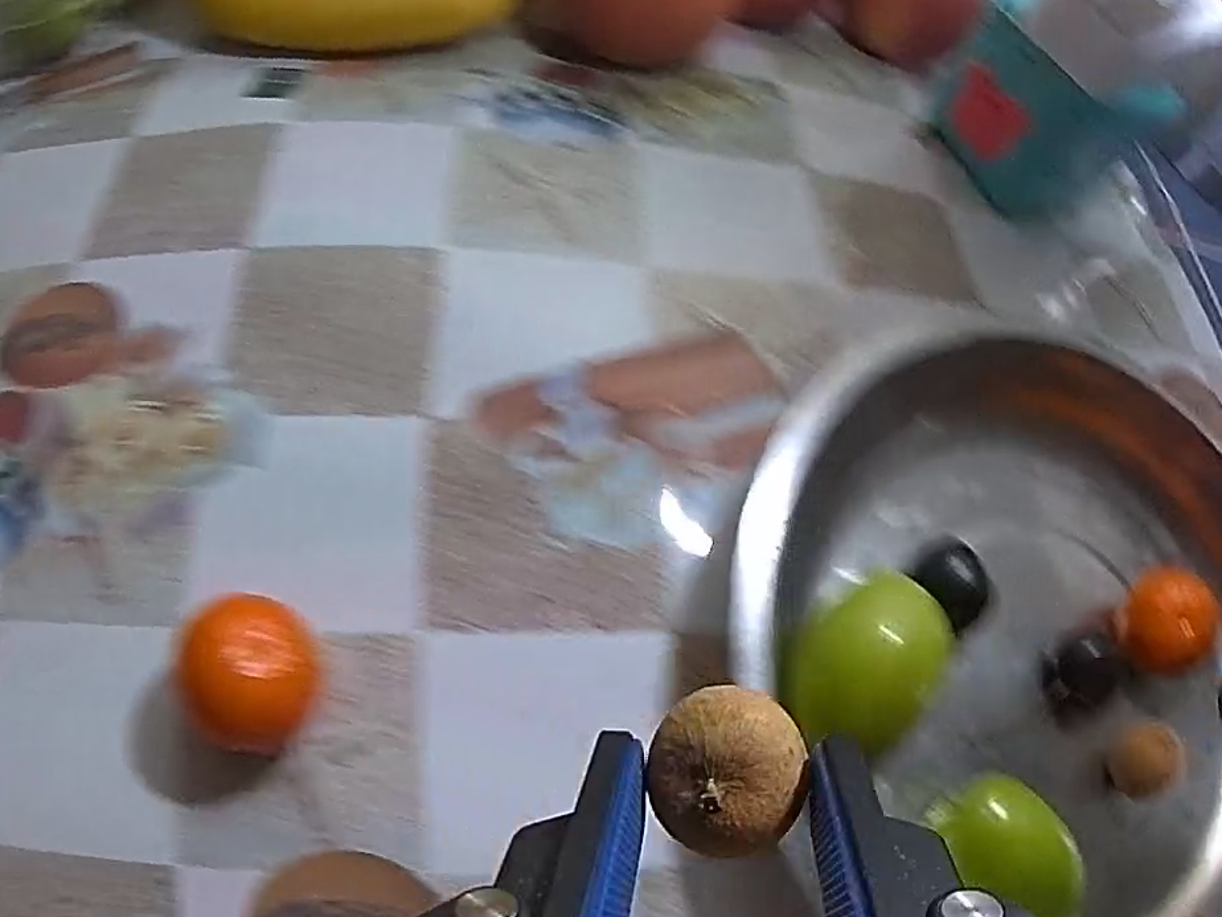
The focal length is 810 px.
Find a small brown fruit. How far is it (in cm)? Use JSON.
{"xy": [729, 753], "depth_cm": 11.3}
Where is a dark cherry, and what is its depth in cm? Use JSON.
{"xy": [950, 573], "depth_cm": 22.2}
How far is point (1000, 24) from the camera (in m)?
0.272
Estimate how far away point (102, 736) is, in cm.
16.0
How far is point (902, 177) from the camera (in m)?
0.314
